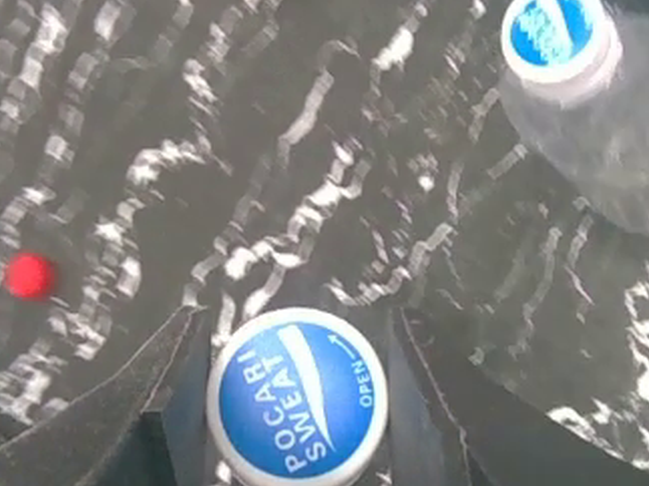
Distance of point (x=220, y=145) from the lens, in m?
0.569m
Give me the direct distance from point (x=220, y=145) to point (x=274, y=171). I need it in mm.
48mm
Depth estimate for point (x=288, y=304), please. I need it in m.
0.524m
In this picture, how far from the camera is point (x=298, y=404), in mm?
133mm
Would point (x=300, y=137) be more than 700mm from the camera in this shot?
no
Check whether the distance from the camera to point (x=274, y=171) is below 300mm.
no
